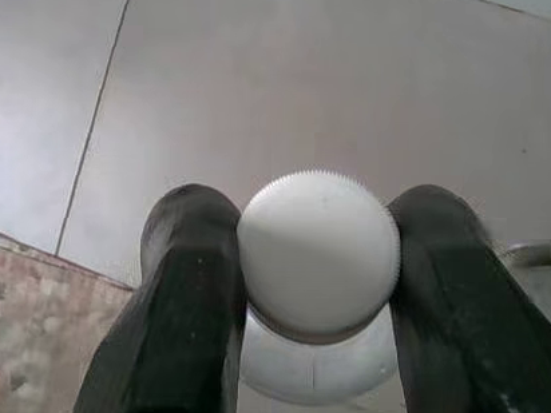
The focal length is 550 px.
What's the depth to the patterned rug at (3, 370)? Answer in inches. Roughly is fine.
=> 29
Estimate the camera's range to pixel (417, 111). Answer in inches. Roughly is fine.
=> 25
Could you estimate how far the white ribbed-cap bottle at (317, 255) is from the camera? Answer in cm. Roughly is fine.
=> 8
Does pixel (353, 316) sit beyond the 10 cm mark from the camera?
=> no
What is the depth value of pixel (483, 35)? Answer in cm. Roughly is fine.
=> 61
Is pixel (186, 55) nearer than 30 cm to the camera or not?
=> no
